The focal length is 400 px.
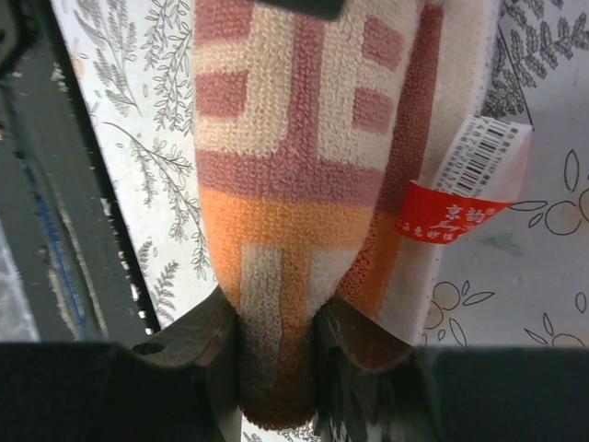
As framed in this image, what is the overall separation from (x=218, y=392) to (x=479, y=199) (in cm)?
7.8

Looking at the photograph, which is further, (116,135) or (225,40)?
(116,135)

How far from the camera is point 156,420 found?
1.95 inches

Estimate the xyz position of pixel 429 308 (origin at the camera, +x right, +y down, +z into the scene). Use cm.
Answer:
(4.7, 3.1, 14.0)

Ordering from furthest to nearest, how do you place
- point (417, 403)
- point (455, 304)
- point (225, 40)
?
point (455, 304)
point (225, 40)
point (417, 403)

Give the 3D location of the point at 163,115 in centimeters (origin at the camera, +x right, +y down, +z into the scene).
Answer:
(-6.1, -4.9, 18.5)

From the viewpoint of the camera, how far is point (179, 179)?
187mm

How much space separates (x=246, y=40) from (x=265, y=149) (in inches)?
0.89

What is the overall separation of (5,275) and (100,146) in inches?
6.10

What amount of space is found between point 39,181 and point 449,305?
242mm

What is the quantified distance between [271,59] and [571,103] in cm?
8.6

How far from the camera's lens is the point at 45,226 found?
0.245 m

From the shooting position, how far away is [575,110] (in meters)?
0.111

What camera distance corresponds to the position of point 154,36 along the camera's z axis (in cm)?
17.9

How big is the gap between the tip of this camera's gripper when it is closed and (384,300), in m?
0.042

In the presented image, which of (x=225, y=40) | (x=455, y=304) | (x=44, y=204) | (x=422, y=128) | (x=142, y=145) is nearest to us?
(x=225, y=40)

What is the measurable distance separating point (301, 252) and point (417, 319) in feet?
0.185

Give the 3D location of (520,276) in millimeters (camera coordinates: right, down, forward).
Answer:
(70, 17, 125)

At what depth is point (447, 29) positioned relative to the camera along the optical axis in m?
0.113

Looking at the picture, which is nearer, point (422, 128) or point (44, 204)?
point (422, 128)

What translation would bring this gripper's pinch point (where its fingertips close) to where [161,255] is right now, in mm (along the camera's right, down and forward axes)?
(-62, -1, 53)

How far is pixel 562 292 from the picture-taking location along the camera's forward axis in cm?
12.1

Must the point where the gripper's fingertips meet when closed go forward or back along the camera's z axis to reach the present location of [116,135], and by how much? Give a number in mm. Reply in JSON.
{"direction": "forward", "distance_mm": 54}

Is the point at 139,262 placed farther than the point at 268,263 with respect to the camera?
Yes

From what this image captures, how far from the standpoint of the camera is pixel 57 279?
248 millimetres

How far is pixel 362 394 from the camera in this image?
5.0cm

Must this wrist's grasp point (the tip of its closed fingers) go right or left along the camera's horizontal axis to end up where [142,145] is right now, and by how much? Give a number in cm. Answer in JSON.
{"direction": "left", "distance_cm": 6.9}
